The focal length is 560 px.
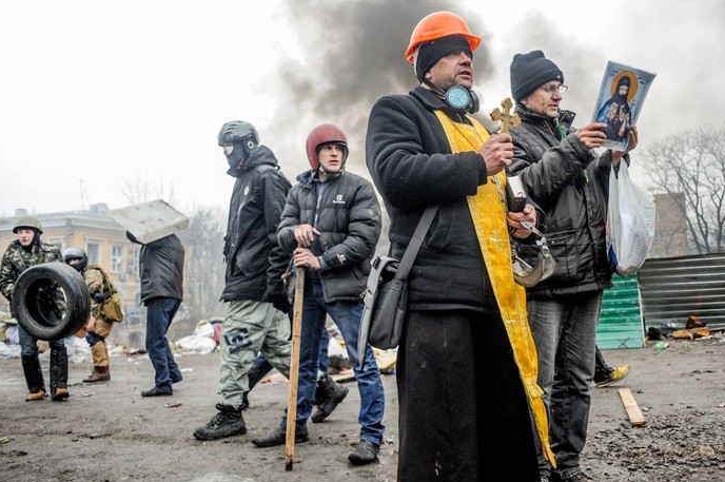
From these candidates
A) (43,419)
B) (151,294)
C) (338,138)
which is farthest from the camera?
(151,294)

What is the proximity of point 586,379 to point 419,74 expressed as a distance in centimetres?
184

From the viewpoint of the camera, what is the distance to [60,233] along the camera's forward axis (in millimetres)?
41028

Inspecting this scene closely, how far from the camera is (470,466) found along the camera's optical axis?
1.86 meters

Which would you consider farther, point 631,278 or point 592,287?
point 631,278

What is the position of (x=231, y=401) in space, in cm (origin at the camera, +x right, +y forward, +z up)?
(-101, 434, -124)

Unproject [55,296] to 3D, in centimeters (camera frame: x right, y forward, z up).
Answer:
(-335, 617, -61)

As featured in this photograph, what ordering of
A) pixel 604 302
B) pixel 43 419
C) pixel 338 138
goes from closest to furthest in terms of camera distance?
pixel 338 138
pixel 43 419
pixel 604 302

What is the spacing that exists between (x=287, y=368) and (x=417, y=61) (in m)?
3.23

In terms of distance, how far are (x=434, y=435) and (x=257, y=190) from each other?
123 inches

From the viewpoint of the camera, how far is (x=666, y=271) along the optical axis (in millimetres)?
11136

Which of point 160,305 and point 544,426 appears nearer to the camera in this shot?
point 544,426

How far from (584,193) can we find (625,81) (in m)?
0.62

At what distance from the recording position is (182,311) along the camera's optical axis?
120ft

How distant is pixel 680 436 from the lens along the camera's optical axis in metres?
3.76

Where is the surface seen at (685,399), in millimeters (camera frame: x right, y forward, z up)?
(2951, 5051, -1444)

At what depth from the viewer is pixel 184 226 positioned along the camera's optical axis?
7.24 metres

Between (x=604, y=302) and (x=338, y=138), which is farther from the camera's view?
(x=604, y=302)

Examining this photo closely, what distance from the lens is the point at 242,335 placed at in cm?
438

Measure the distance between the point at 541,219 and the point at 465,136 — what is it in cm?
55

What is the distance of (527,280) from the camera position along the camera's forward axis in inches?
85.3

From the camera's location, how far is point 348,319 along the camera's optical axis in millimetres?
3786

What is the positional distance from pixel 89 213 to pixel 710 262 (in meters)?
44.9
